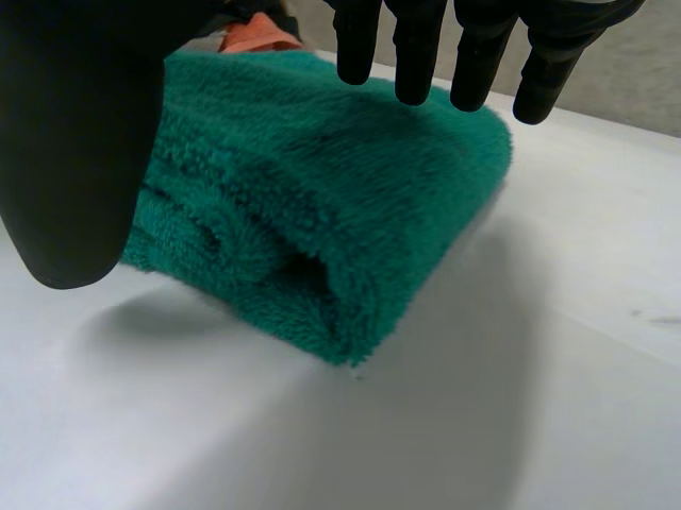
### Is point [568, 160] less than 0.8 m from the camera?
Yes.

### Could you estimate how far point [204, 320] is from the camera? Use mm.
141 mm.

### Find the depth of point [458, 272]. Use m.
0.170 m.

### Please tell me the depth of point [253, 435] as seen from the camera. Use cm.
10.7 cm.

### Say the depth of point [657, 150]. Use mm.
425 mm.

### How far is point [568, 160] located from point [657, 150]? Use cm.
18.1 cm.

